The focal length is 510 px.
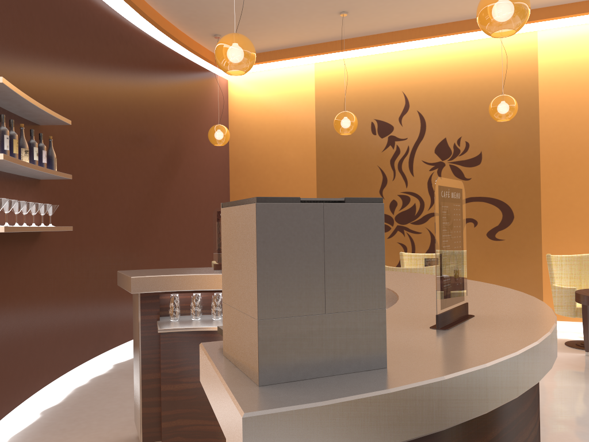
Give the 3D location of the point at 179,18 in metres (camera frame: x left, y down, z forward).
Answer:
(1.43, -2.53, 6.37)

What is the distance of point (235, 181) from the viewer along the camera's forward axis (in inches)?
329

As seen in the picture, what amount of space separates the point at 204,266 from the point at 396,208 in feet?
9.72

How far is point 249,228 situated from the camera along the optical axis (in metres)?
0.95

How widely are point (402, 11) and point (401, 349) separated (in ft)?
19.6

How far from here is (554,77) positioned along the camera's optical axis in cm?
659

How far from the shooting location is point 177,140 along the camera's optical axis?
23.0ft

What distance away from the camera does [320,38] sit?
7.17 m

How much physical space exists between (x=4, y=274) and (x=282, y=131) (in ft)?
16.9

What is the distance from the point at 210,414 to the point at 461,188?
205cm

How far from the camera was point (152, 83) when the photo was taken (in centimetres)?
642

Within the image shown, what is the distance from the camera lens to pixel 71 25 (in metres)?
4.77

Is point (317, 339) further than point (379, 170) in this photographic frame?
No

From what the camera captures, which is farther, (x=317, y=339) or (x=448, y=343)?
(x=448, y=343)

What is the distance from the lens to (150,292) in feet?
10.00

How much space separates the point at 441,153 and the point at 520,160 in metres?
1.02

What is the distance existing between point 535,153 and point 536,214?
2.64 feet

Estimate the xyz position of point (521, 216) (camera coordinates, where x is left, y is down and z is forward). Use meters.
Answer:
(-3.00, -0.06, 6.73)

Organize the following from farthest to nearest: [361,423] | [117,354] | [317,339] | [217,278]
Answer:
[117,354], [217,278], [317,339], [361,423]

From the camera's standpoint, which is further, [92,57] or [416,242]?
[416,242]

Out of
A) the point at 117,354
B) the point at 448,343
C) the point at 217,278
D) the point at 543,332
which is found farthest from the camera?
the point at 117,354

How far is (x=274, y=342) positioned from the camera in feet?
3.04

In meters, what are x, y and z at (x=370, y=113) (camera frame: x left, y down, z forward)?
(-1.11, -1.59, 7.51)
